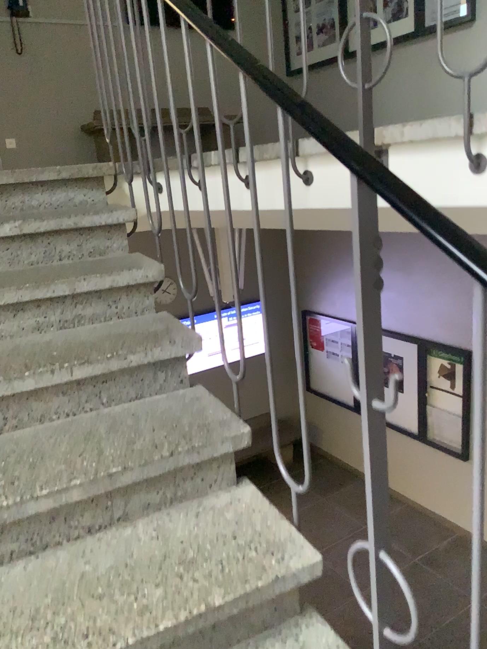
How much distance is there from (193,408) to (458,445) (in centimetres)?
83

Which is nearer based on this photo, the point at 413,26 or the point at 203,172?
the point at 413,26

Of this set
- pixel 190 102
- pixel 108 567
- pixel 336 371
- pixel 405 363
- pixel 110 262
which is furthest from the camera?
pixel 110 262

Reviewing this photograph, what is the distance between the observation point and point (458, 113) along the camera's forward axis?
1320 millimetres

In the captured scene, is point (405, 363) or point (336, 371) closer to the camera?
point (405, 363)

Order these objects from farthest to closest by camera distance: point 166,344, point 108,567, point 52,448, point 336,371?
point 166,344, point 52,448, point 108,567, point 336,371

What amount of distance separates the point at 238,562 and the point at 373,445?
1.35 feet

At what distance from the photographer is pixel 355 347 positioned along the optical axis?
36.3 inches

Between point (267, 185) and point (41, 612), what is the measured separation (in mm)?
1195

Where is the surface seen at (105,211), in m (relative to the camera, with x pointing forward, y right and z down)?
(2.03, -0.50, -0.41)

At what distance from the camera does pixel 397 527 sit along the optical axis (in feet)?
3.10

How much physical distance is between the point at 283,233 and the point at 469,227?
615 millimetres

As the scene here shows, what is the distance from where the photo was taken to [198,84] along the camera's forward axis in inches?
58.0

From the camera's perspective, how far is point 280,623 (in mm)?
1175

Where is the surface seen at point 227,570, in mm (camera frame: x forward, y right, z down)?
(1114, -31, 485)

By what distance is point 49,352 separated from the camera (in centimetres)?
151

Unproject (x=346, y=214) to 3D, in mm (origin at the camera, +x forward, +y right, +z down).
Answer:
(1708, 314, -334)

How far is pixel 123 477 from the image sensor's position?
125 centimetres

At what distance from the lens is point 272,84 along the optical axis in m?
1.03

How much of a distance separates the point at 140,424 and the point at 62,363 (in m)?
0.26

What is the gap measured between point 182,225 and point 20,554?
3.48ft

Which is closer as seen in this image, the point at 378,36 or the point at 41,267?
the point at 378,36

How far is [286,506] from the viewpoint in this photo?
1315mm
